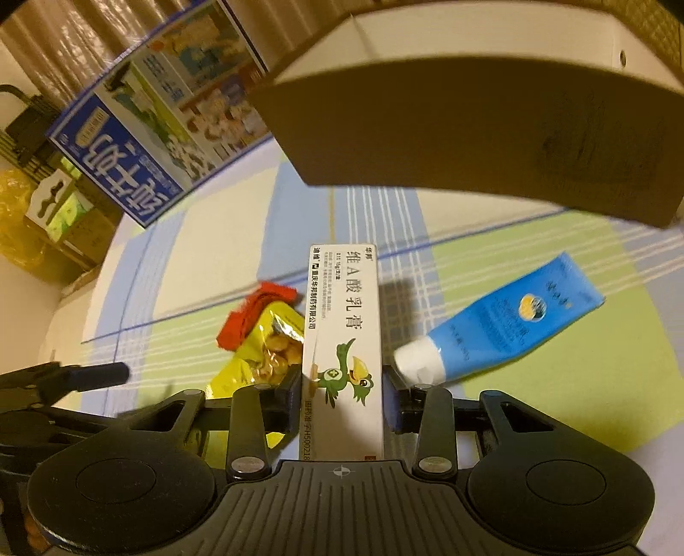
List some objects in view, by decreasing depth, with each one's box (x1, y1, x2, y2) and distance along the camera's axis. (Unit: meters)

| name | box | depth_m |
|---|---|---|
| blue milk carton box | [48, 0, 270, 227] | 0.310 |
| yellow plastic bag | [206, 301, 304, 448] | 0.209 |
| blue tube | [395, 252, 604, 384] | 0.167 |
| small cardboard box | [300, 244, 383, 461] | 0.123 |

